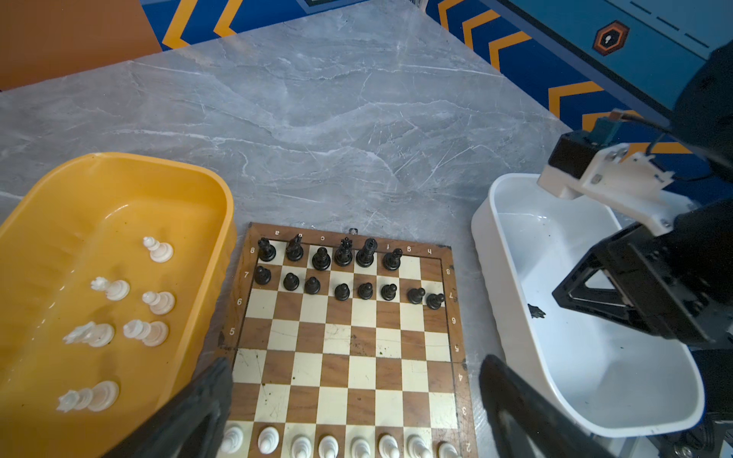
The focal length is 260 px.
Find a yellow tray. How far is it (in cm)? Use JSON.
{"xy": [108, 199], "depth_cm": 26.9}
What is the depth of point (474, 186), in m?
0.384
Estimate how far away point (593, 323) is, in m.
0.312
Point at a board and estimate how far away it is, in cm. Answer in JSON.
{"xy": [349, 369], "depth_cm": 23.9}
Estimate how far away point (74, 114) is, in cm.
33.4
